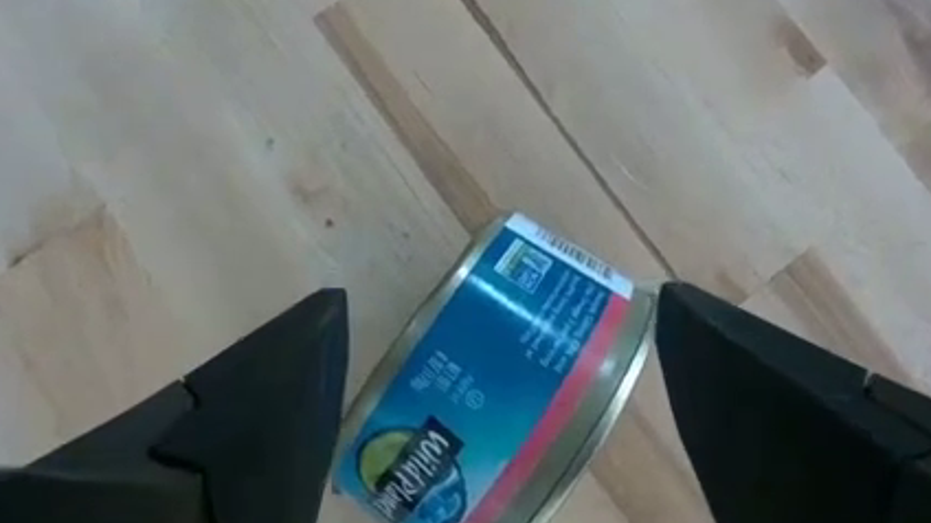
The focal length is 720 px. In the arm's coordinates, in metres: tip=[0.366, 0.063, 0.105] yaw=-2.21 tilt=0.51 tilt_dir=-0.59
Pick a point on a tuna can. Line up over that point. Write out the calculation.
Tuna can: at (495, 394)
Spot straight below the gripper: (507, 322)
Offset right in the picture ≈ -0.003 m
Offset up in the picture ≈ -0.014 m
Picture right, in the arm's axes = (cos(yaw), sin(yaw)) = (cos(-2.21), sin(-2.21)) = (-0.597, -0.803)
Picture up, in the arm's axes = (-sin(yaw), cos(yaw)) = (0.803, -0.597)
Move = offset right × picture right + offset up × picture up = -0.003 × (-0.597, -0.803) + (-0.014) × (0.803, -0.597) = (-0.009, 0.011) m
New position = tip + move = (0.366, 0.063) + (-0.009, 0.011) = (0.357, 0.074) m
Length of the move = √((-0.009)² + 0.011²) = 0.014 m
Lined up before moving (within 0.02 m)? 0.014 < 0.02, so yes
